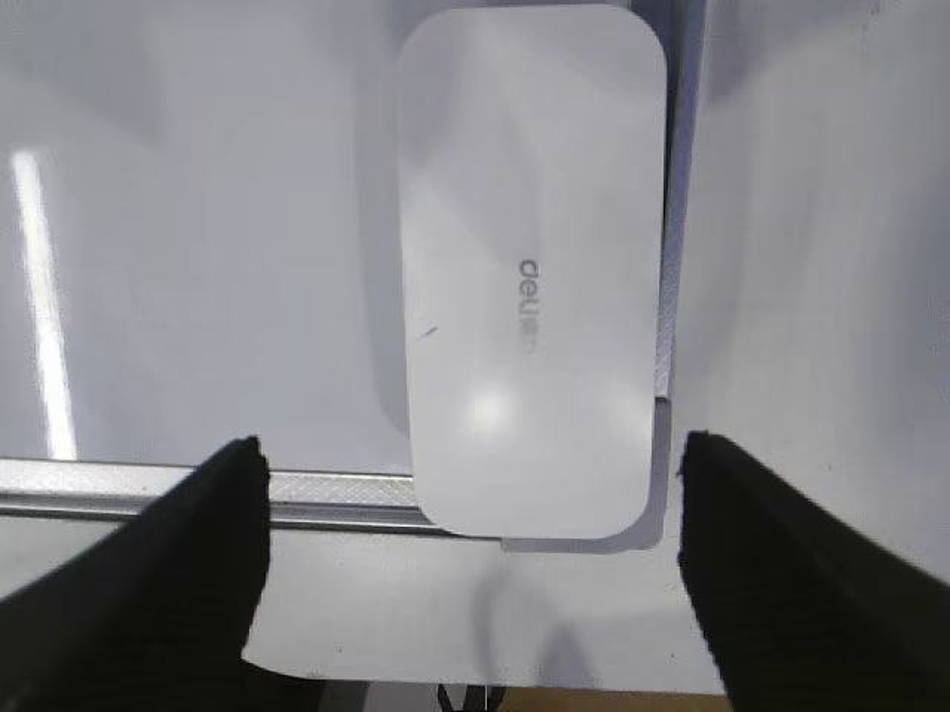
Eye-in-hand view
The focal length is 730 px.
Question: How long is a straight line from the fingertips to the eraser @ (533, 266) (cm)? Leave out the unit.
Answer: 7.1

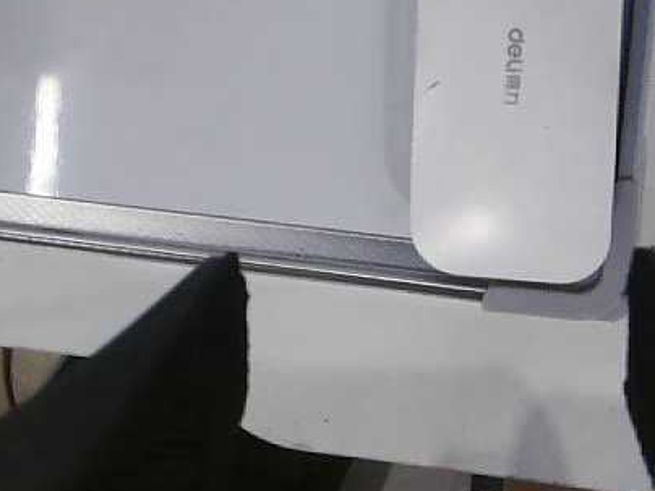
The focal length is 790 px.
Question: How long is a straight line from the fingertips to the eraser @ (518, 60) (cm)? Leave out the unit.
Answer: 13.3

